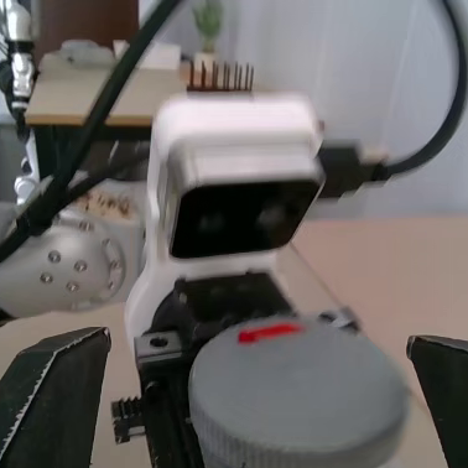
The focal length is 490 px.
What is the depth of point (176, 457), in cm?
11.9
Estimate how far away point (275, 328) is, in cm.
12.3
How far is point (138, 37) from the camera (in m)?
0.127
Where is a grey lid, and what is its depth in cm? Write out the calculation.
Location: (305, 405)
Edges: (190, 388), (405, 415)
Apparent span = sqrt((405 - 190)^2 + (415 - 388)^2) = 217 px
True span ≈ 4.4 cm
Distance from the camera = focal length * true span / apparent span = 490 * 4.4 / 217 = 9.9 cm
